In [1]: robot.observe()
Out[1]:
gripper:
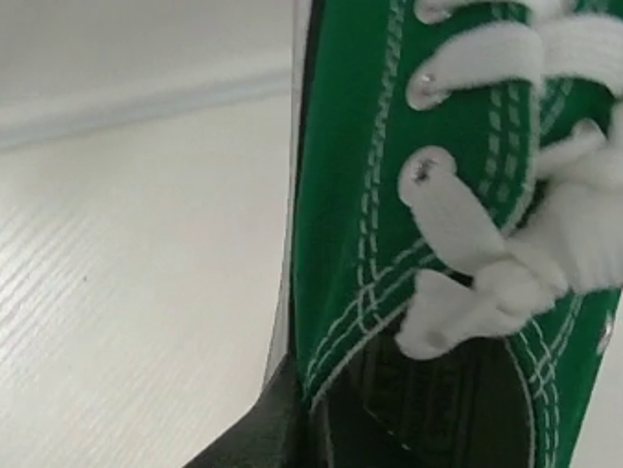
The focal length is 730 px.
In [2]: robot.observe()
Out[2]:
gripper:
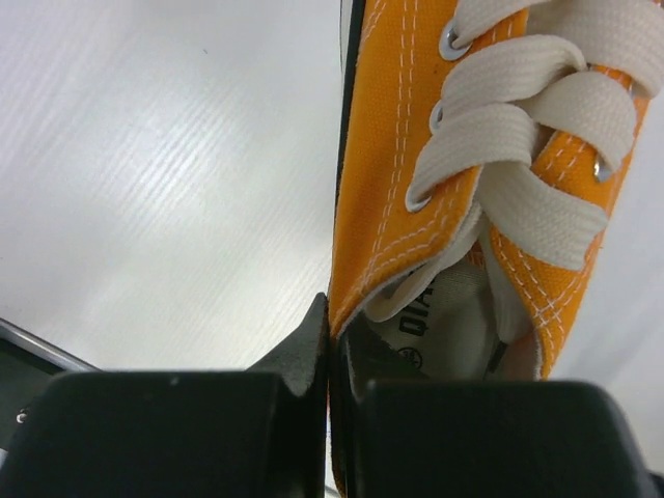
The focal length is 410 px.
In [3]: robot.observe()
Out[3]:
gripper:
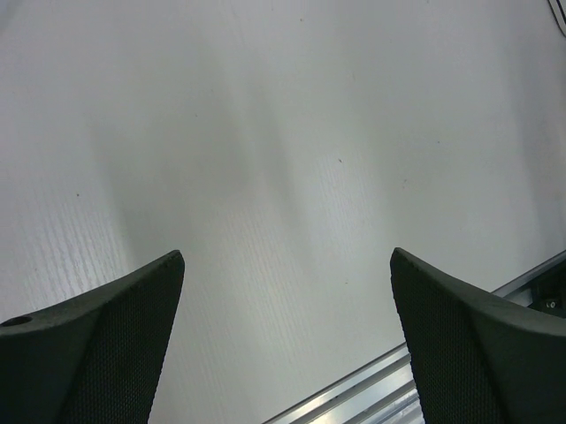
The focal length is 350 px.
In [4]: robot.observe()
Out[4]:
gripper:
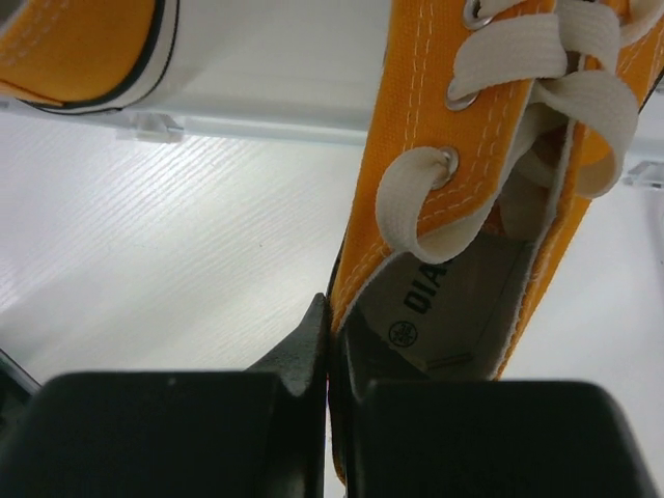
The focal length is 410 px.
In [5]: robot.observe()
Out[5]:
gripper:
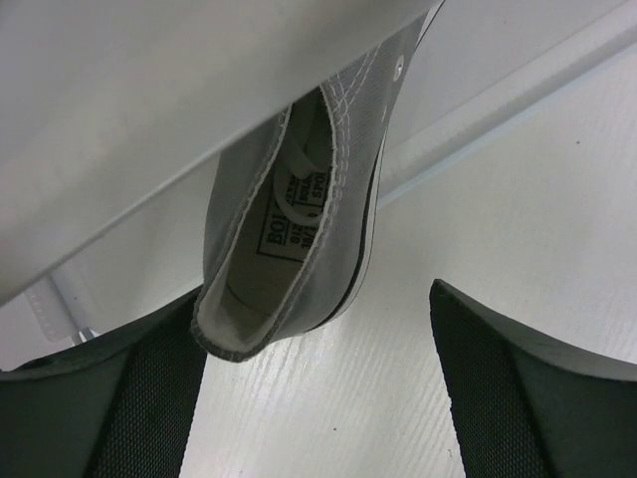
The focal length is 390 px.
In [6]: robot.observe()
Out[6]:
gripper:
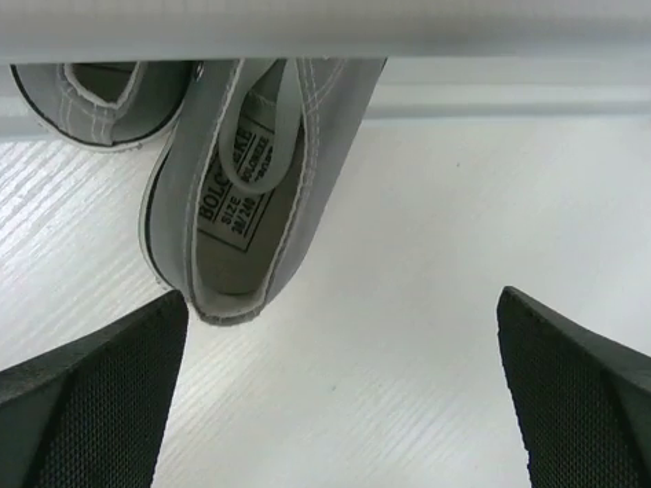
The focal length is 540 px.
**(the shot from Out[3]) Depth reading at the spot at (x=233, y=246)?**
11.7 in.

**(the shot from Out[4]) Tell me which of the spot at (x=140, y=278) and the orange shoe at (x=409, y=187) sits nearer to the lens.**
The orange shoe at (x=409, y=187).

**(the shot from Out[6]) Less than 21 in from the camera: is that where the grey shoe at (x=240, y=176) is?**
Yes.

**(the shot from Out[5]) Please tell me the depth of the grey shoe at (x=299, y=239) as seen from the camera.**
6.4 in.

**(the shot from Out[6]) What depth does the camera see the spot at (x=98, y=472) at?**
3.9 in.

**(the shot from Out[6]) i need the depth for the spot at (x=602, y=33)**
4.9 in.

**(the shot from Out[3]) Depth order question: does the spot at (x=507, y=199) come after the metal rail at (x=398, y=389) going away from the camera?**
Yes.

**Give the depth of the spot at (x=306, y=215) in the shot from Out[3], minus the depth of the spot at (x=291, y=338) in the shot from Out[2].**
8.8 in.

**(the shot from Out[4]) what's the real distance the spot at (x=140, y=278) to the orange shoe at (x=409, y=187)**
12.1 in.

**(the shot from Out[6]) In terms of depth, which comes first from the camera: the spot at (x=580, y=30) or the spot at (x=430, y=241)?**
The spot at (x=580, y=30).

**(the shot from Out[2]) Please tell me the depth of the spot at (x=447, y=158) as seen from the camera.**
3.7 in.

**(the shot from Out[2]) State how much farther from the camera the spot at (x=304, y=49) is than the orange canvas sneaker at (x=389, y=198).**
6.7 in.

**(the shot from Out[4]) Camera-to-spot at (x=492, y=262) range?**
4.8 in.

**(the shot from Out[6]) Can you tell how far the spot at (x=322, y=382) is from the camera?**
11.3 in.

